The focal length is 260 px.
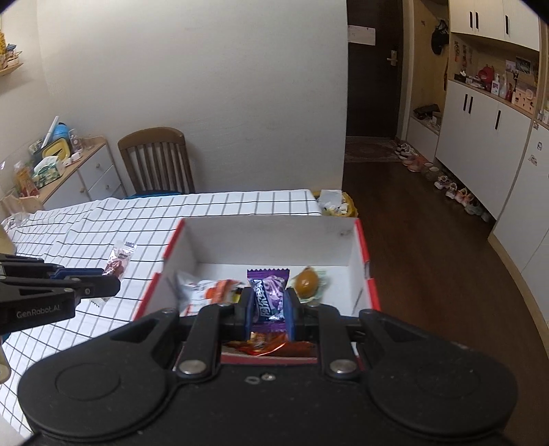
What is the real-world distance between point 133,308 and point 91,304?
10.7 centimetres

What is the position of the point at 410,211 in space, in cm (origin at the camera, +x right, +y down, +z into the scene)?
(105.0, -17.4, 170.4)

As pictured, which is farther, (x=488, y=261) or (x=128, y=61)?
(x=488, y=261)

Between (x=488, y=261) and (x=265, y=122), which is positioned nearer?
(x=265, y=122)

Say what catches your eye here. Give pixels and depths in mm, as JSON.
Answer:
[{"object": "purple candy", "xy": [268, 295], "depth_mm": 136}, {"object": "wooden chair", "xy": [156, 161], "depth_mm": 1223}, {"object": "box", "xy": [271, 233], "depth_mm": 399}]

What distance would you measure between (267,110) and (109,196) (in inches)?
36.99

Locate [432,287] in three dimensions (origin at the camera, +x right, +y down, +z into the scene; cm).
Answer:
(90.6, 29.6, 119.6)

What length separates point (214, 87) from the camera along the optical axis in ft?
3.336

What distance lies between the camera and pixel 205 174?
1.318 m

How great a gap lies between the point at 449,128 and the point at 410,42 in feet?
3.548

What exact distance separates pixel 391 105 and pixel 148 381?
311.7cm

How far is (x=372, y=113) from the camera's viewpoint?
2482 mm

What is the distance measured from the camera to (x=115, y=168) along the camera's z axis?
1233 mm

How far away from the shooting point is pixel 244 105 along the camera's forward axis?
1.082 m

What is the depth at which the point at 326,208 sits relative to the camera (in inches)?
50.30

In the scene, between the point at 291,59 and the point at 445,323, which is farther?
the point at 445,323

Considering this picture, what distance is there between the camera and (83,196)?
0.967m

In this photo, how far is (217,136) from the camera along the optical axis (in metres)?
1.180
